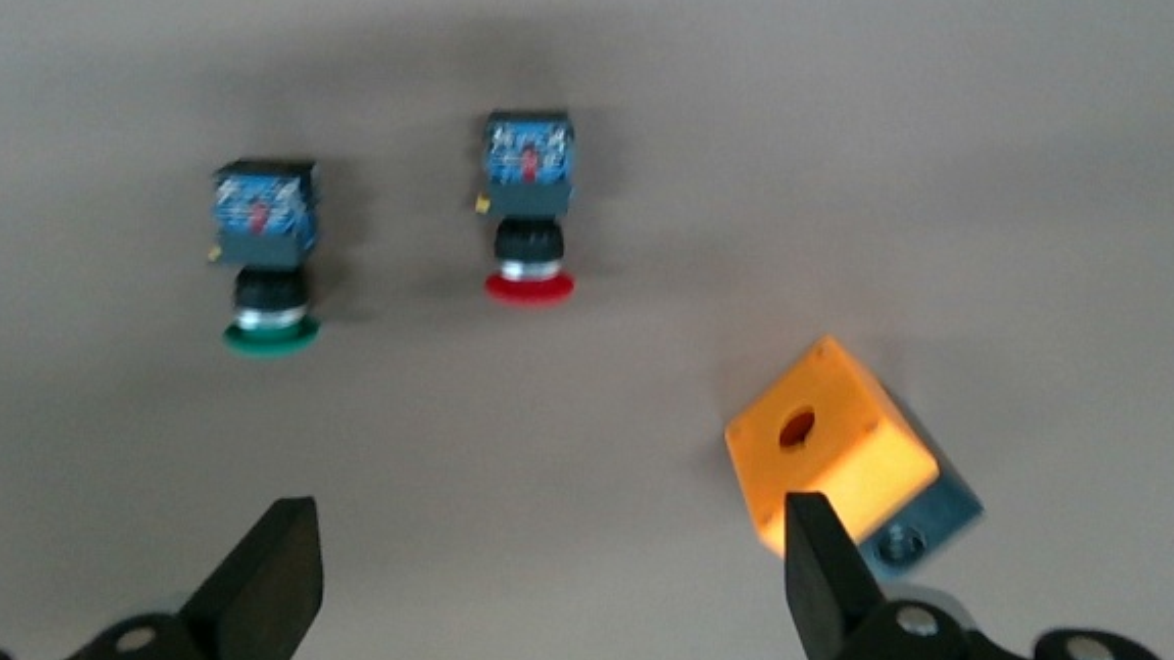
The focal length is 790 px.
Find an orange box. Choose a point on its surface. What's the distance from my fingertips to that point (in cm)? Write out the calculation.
Where the fingertips would meet: at (553, 507), depth ≈ 16.4 cm
Orange box: at (844, 452), depth ≈ 31.1 cm
Ahead = object depth - fingertip depth = 31.1 - 16.4 = 14.7 cm
Right of the fingertips ≈ 10.5 cm
Down from the fingertips ≈ 3.2 cm
Straight-line distance = √(ahead² + right² + down²) = √(14.7² + 10.5² + 3.2²) = 18.3 cm
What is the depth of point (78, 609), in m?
0.407
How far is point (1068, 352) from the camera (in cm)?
38.4
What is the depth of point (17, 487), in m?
0.381
